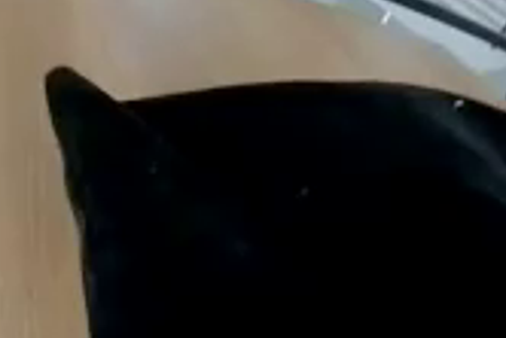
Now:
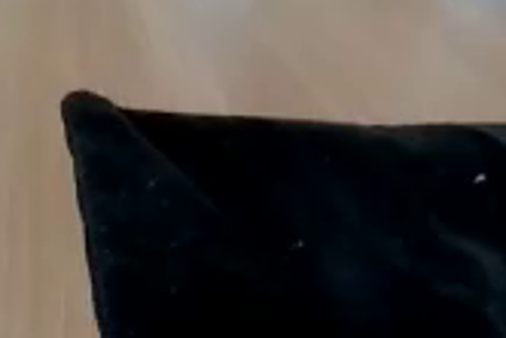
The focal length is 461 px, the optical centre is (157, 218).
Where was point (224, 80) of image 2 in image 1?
[151, 77]
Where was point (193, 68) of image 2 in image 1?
[123, 62]
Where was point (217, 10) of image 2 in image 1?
[154, 13]
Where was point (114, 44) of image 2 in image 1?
[48, 30]
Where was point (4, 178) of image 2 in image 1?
out of view
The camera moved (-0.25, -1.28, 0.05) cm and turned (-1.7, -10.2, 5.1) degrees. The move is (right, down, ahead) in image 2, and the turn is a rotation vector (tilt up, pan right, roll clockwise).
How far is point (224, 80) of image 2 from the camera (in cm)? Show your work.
Same point in image 1: (151, 77)
Lens distortion: small
Without the rotation = (151, 77) rotated by (1.7, 10.2, -5.1) degrees = (220, 58)
Parallax in y = 58 - 80 = -22 px
Pixels from centre = 58 - 218 = -160 px
Depth = (focal length · move down - pixels from centre · move ahead) / parallax = (461 · (-1.28) - (-160) · 0.05) / (-22) = (-590.08 - (-8)) / (-22) = -582.08 / (-22) = 26.5 cm
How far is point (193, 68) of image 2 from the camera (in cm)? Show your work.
Same point in image 1: (123, 62)
Lens distortion: small
Without the rotation = (123, 62) rotated by (1.7, 10.2, -5.1) degrees = (191, 47)
Parallax in y = 47 - 68 = -21 px
Pixels from centre = 47 - 218 = -171 px
Depth = (focal length · move down - pixels from centre · move ahead) / parallax = (461 · (-1.28) - (-171) · 0.05) / (-21) = (-590.08 - (-8.55)) / (-21) = -581.53 / (-21) = 27.7 cm
